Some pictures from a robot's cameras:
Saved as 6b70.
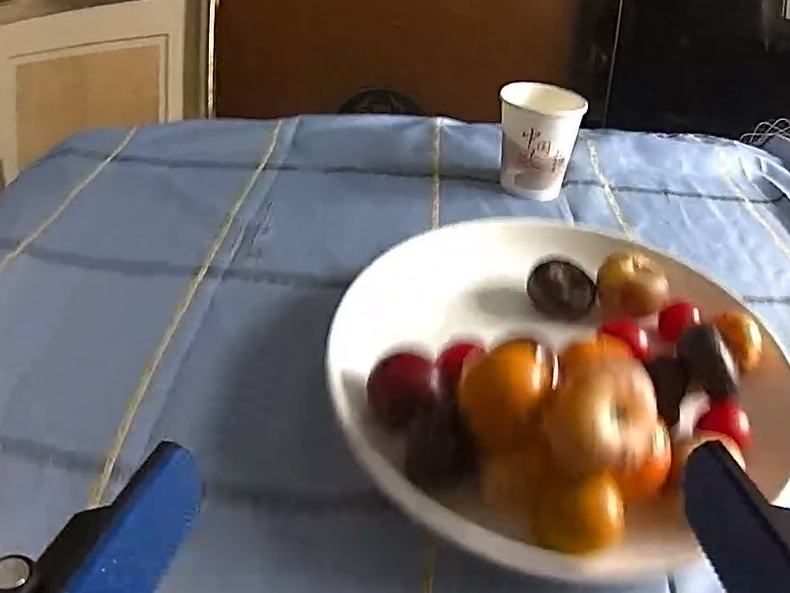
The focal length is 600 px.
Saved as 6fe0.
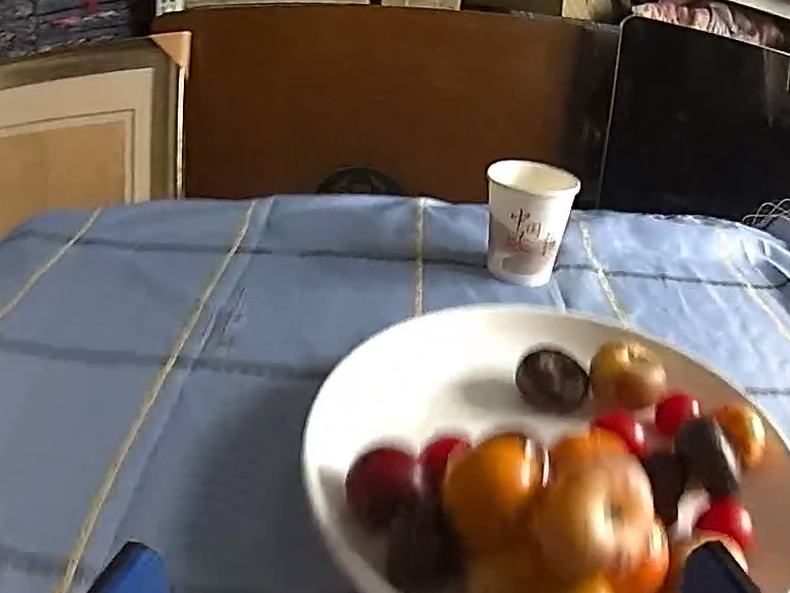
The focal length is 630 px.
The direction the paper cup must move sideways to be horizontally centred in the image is left.
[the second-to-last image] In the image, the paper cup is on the right.
